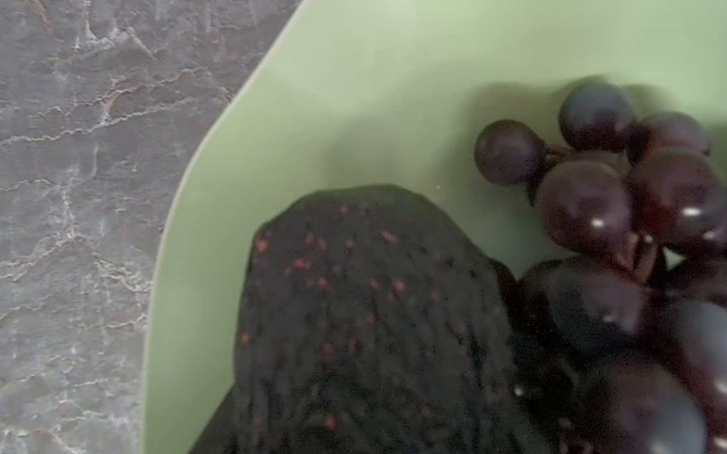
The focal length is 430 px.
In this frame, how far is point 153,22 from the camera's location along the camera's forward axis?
0.16 metres

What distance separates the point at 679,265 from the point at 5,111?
239mm

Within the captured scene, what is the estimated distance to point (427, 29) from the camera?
95 mm

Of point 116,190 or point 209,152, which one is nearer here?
point 209,152

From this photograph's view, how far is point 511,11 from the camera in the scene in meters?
0.10

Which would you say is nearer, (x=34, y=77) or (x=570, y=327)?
(x=570, y=327)

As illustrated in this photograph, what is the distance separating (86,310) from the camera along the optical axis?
17.4cm

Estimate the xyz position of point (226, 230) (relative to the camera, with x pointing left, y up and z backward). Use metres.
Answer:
(0.031, 0.000, -0.099)

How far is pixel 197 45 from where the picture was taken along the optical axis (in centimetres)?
15.8

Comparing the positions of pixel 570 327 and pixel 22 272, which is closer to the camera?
pixel 570 327

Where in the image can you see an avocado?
(371, 348)

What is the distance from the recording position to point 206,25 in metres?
0.16

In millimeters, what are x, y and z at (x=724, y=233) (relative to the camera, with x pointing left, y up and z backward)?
(-74, -1, -90)

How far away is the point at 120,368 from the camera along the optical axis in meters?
0.17

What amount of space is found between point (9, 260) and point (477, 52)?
197 mm

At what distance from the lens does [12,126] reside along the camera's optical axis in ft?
0.58

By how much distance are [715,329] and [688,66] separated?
6.5 cm

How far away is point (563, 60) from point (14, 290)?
0.22 meters
